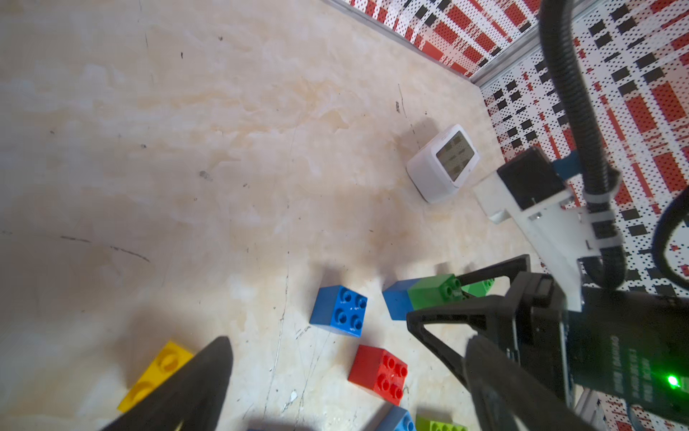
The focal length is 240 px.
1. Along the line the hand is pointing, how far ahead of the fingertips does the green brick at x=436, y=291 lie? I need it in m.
0.105 metres
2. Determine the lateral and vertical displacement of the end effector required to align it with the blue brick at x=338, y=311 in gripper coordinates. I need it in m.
left by 0.007 metres, down by 0.068 metres
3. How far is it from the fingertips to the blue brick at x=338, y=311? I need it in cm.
10.5 centimetres
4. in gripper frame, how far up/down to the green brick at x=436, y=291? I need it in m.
down by 0.072 metres
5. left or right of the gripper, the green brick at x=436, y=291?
right
